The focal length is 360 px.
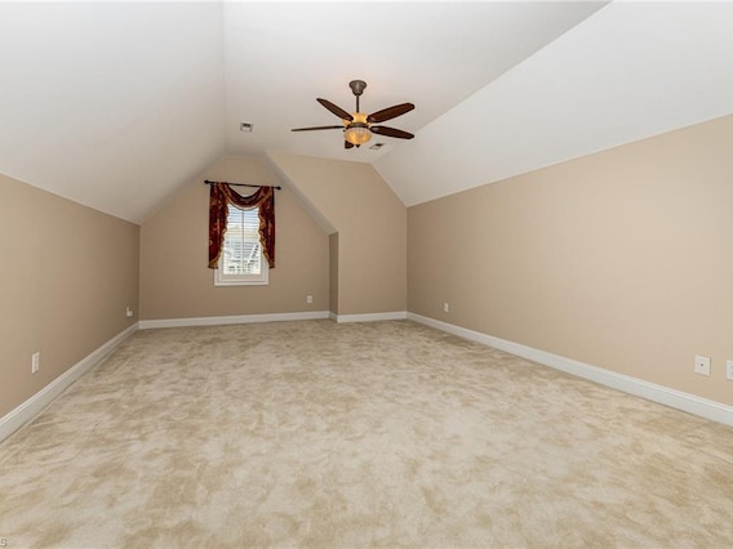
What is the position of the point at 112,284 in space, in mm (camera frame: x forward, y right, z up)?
(4248, -3039, -114)

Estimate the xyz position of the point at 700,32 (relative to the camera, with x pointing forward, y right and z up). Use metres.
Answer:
(2.16, 2.00, 1.45)

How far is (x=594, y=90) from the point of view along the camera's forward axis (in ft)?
9.37

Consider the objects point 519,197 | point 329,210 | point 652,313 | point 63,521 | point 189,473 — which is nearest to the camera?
point 63,521

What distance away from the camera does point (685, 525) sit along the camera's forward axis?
1.52 m

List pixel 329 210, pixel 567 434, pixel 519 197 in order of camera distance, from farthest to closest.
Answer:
1. pixel 329 210
2. pixel 519 197
3. pixel 567 434

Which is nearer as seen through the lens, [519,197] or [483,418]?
[483,418]

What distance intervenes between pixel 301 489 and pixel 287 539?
31 cm

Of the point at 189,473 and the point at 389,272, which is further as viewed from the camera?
the point at 389,272

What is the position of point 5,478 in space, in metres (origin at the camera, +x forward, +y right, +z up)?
(1.77, -1.80, -1.02)

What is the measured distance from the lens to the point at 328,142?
4.97m

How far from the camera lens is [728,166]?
247 centimetres

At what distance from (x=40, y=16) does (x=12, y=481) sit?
2.17m

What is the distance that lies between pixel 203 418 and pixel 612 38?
3.85 metres

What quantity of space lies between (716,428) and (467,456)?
1.81m

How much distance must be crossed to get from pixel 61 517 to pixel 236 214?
505cm

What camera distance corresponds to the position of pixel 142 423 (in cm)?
242

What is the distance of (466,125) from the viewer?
13.2ft

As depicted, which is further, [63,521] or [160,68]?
[160,68]

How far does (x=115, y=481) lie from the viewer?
1771 millimetres

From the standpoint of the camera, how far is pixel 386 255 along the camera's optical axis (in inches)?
256

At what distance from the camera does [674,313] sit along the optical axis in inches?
110

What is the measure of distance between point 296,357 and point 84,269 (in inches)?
88.5
